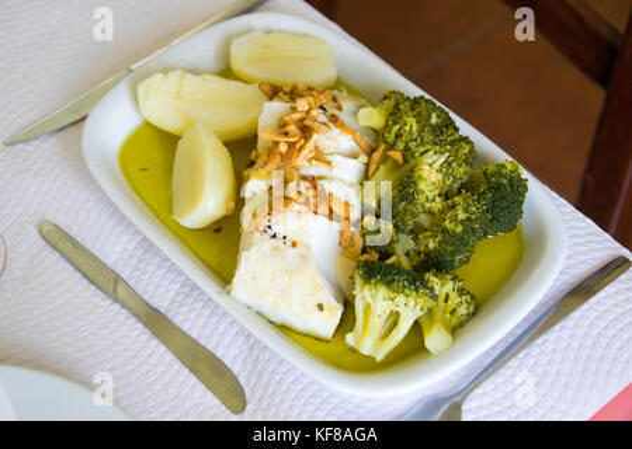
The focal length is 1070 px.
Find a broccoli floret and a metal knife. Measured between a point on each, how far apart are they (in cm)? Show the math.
Broccoli floret: at (457, 219), depth ~ 64.5 cm
Metal knife: at (150, 319), depth ~ 64.5 cm
Gap across the image ~ 19.4 cm
Depth gap = 64.5 - 64.5 = 0.0 cm
Distance = sqrt(gap across the image**2 + depth gap**2) = sqrt(19.4**2 + 0.0**2) = 19.4 cm
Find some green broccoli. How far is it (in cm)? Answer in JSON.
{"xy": [420, 157], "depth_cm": 66.7}
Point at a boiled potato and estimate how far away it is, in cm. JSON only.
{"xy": [201, 104], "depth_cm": 70.6}
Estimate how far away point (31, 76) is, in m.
0.750
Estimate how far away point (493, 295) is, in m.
0.653
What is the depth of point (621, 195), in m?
0.775
